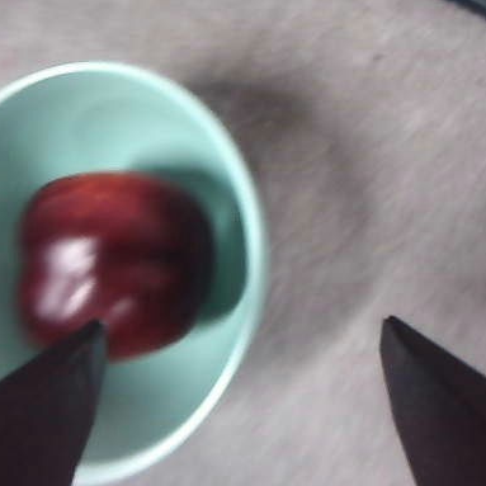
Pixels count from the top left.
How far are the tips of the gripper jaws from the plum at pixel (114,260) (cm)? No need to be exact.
Around 6 centimetres to the plum at pixel (114,260).
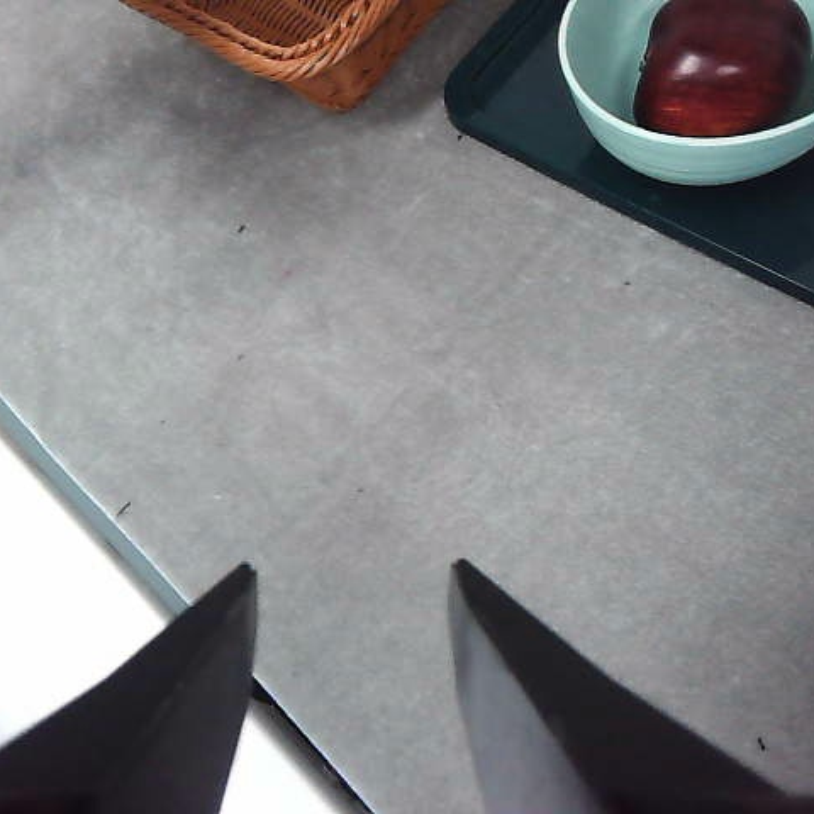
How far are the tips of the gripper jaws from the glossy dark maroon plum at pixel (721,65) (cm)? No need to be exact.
Around 27 centimetres to the glossy dark maroon plum at pixel (721,65).
